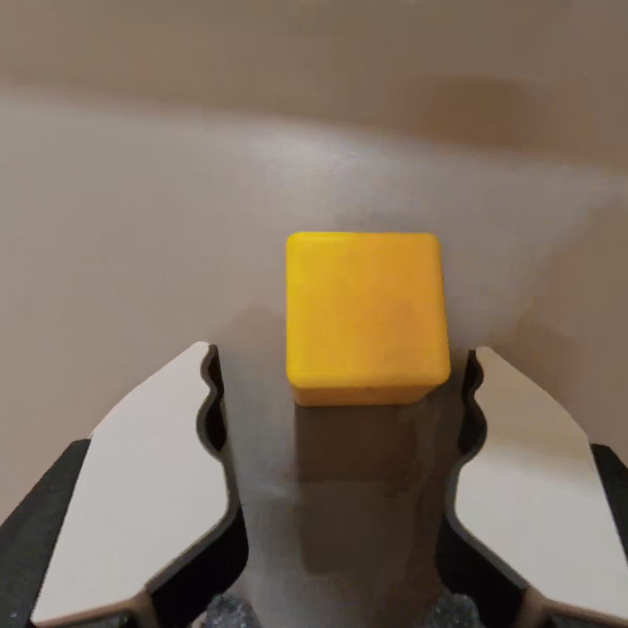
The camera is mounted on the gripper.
Question: I want to know how far point column 323, row 337 is from the camera. (Unit: cm)
Answer: Point column 323, row 337 has a depth from the camera of 10.8 cm.

Question: In this picture, how far from the camera is the yellow cube located at column 366, row 316, in cm?
Answer: The camera is separated from the yellow cube located at column 366, row 316 by 11.0 cm.

Question: What distance is the grey table located at column 111, row 192 from the camera at, in cm?
Answer: From the lens, the grey table located at column 111, row 192 is about 17.2 cm away.

